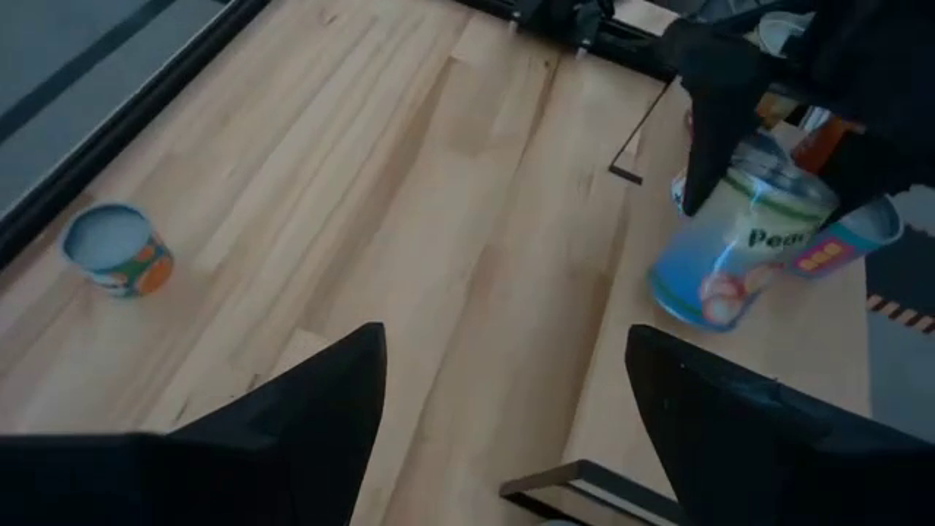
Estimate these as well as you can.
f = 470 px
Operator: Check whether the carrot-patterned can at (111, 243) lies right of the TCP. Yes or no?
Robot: No
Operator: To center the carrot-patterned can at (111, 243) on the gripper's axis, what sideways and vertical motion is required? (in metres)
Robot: Aligning the claw with the carrot-patterned can at (111, 243) in the end effector's frame takes 0.309m left and 0.058m down.
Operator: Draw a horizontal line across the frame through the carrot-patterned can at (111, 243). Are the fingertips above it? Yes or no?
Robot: No.
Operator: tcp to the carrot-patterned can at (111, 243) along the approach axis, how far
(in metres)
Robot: The forward offset of the carrot-patterned can at (111, 243) from the gripper's fingertips along the gripper's axis is 0.274m.
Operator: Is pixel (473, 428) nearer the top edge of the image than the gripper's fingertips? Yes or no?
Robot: No.
